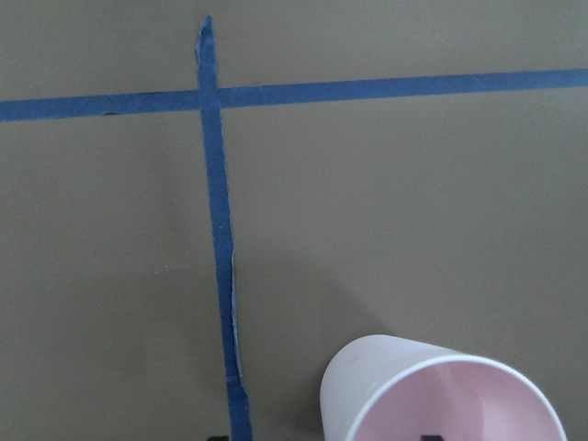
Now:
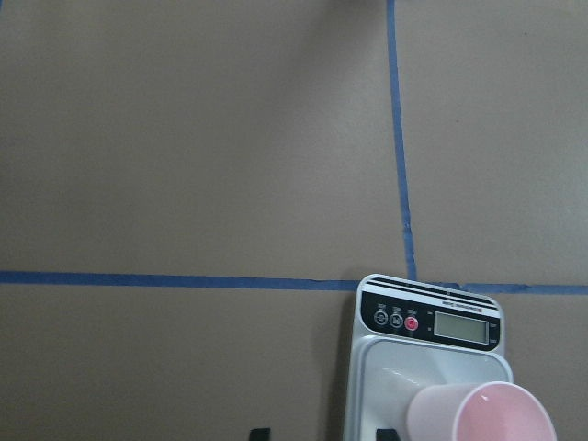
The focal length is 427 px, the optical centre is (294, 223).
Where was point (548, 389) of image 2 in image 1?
out of view
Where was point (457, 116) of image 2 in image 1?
out of view
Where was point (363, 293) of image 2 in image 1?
out of view
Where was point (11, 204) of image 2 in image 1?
out of view
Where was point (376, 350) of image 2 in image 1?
out of view
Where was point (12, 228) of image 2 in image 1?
[284, 19]
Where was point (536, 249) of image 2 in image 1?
out of view
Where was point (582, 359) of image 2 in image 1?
out of view
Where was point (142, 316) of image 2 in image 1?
[496, 138]
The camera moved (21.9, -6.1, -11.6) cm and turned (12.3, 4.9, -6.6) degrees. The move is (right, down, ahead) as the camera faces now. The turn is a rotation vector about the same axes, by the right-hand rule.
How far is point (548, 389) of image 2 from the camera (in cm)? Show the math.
Same point in image 1: out of view, so can't triangulate
Estimated depth ~ 42.5 cm
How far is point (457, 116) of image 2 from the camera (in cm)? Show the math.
Same point in image 1: out of view, so can't triangulate
Estimated depth ~ 48.3 cm
